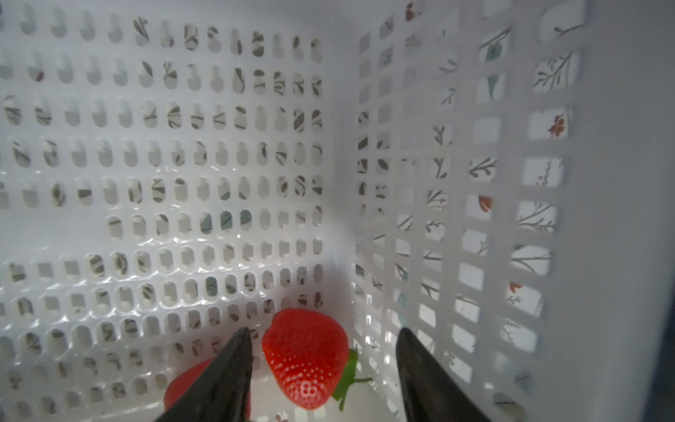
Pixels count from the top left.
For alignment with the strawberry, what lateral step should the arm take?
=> left: 0.4 inches
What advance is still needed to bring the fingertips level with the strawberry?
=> about 0.4 inches
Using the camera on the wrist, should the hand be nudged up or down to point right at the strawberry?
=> down
